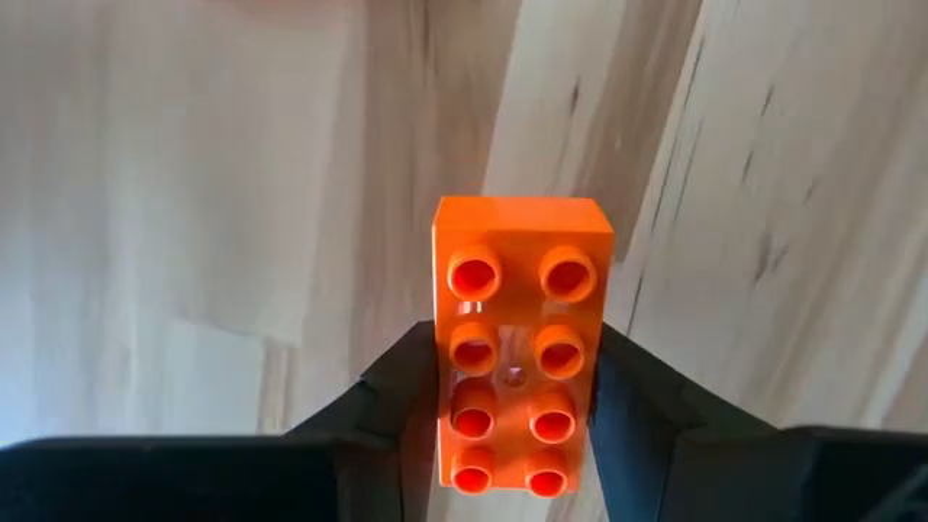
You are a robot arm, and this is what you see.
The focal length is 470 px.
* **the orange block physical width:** 30mm
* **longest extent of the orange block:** 62mm
